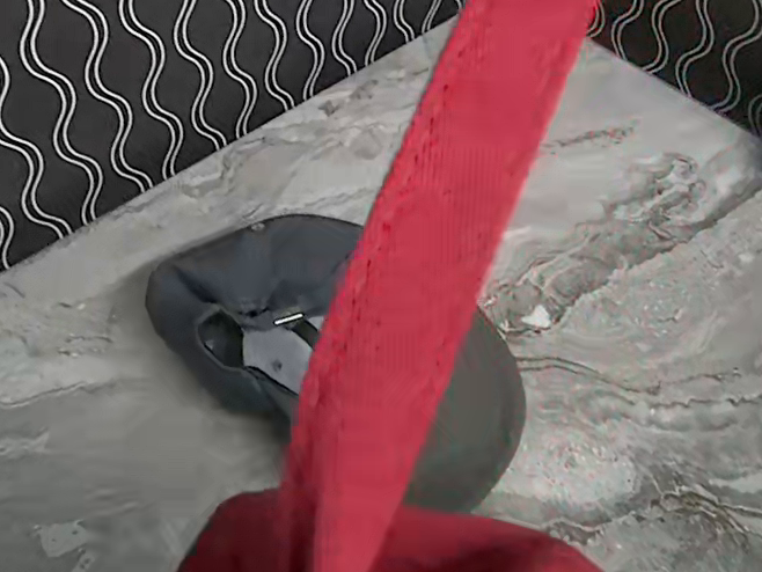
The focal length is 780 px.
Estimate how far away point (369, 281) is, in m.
0.094
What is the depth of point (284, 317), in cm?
56.2
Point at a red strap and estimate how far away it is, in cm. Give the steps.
Pixel: (402, 305)
Edges: (378, 197), (497, 245)
Apparent size = √((497 − 378)² + (245 − 197)²) = 128 px
Real size ≈ 1.6 cm
Distance = focal length × real size / apparent size = 780 × 1.6 / 128 = 9.8 cm
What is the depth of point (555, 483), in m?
0.497
